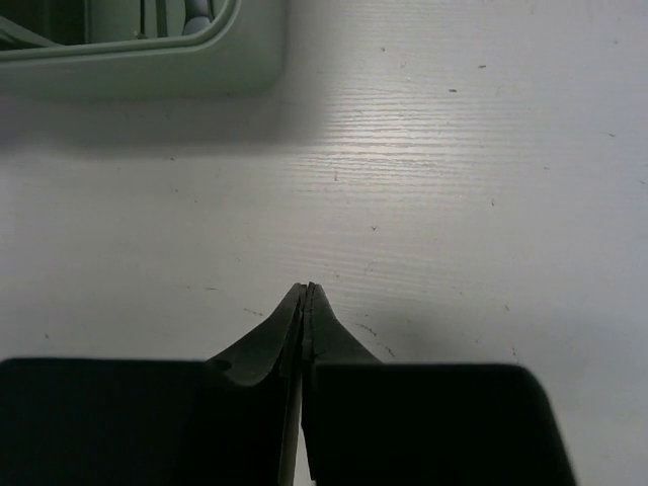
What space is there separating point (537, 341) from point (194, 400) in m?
0.26

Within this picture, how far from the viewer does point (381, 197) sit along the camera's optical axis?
25.7 cm

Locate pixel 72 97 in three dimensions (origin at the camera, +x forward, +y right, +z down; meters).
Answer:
(0.279, -0.179, -0.108)

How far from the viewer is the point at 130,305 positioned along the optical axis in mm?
298

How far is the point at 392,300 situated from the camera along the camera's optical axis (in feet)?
0.85

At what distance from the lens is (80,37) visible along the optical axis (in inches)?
10.84

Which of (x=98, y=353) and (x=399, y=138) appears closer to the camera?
(x=399, y=138)

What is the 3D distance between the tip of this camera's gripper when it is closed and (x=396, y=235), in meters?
0.12

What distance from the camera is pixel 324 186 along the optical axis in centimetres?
26.3

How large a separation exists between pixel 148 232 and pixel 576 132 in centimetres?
29.1

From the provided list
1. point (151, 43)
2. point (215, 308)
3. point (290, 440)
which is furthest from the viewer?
point (215, 308)

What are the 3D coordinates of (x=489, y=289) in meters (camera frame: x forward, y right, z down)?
(0.247, 0.103, 0.025)

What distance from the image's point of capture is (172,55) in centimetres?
16.9

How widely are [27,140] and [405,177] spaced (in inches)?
11.46

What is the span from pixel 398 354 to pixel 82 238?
251 mm

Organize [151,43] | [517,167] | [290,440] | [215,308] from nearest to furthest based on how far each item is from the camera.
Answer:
1. [290,440]
2. [151,43]
3. [517,167]
4. [215,308]

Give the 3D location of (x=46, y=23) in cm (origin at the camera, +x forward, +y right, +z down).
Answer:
(26.8, -19.0, -15.4)

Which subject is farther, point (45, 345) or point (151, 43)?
point (45, 345)

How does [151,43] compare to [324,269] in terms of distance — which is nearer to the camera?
[151,43]

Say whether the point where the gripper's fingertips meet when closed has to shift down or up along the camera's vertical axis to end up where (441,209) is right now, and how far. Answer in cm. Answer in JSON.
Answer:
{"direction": "up", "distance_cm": 4.2}

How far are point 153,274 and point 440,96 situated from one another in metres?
0.23

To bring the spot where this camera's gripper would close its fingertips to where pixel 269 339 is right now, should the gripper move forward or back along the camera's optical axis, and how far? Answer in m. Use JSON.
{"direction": "back", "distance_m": 0.058}

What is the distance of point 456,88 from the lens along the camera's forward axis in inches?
9.58

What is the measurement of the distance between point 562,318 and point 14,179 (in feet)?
1.34

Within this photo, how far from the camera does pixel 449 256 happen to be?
0.25 metres

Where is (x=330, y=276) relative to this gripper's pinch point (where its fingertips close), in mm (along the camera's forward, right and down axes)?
(117, 11, 2)

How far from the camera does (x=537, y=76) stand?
234mm
